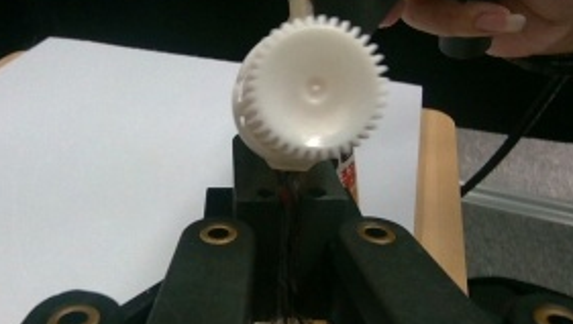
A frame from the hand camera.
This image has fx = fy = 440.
When point (19, 149) and point (280, 49) are compared by camera distance, the farther is point (19, 149).
The white toothed cap near (315, 88) appears at a camera distance of 7.6 cm.
The z-distance from the camera to point (204, 109) is 45.3 cm.
Point (421, 62) and point (84, 66) differ in depth, and the closer of them is point (84, 66).
In terms of distance to the camera, between point (433, 21) and point (315, 131) the larger belongs to point (433, 21).
